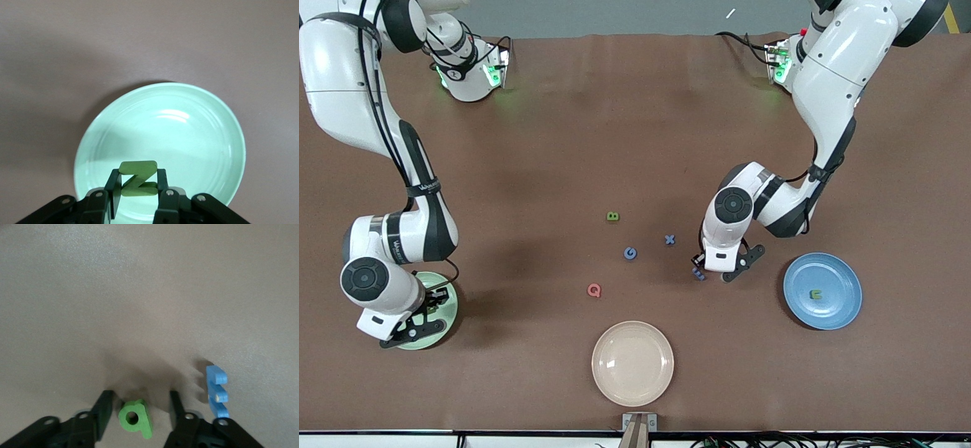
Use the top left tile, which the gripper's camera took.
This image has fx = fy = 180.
1. I want to know how far the green plate near column 196, row 135 is from the camera. I need it in millimeters. No need to be exact.
224mm
2. I want to know how far point column 200, row 65 is from the camera. I need it in millimeters. No need to be exact.
211mm
3. I want to know how far point column 166, row 136 is from the camera. I need it in millimeters. No need to be exact.
217mm
4. I want to know how far point column 232, row 104 is from the camera. I need it in millimeters. No need to be exact.
229mm
